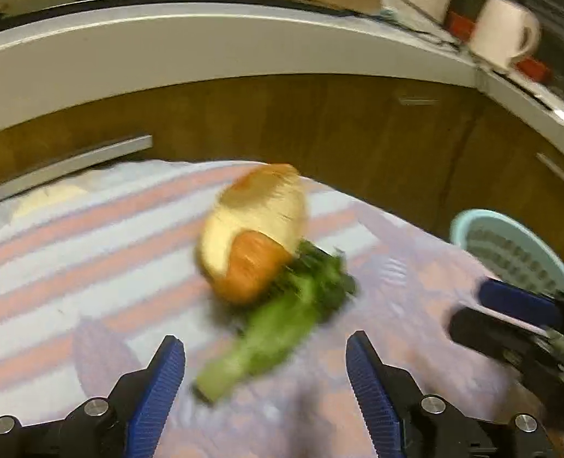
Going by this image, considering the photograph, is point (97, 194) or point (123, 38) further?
point (97, 194)

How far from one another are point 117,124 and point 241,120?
0.120 metres

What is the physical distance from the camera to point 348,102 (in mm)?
386

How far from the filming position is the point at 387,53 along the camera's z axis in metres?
0.341

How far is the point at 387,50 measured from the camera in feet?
1.111

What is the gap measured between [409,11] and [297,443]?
1.225 metres

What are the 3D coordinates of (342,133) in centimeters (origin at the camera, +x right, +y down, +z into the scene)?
(7.9, -12.6, 42.2)

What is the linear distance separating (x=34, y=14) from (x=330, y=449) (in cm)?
34.4

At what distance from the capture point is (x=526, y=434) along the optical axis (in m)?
0.054

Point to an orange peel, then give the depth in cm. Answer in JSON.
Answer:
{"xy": [253, 239], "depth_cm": 14.9}

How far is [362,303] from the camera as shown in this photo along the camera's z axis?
18.2 cm

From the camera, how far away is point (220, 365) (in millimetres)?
127

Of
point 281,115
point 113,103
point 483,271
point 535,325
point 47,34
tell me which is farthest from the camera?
point 281,115

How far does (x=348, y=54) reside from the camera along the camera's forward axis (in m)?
0.305

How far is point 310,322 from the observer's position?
15.0cm

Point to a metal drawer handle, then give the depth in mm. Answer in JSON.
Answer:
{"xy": [59, 172], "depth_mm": 191}

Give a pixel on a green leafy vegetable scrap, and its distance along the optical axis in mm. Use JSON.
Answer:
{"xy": [267, 332], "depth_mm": 138}

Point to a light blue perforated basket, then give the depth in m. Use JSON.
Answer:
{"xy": [511, 245], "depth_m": 0.441}

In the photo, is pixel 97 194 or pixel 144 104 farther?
pixel 144 104

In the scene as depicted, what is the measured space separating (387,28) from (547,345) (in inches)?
21.64

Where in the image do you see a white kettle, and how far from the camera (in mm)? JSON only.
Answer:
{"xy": [501, 32], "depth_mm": 701}

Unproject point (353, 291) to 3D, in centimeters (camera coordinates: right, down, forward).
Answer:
(4.1, 3.5, 18.5)
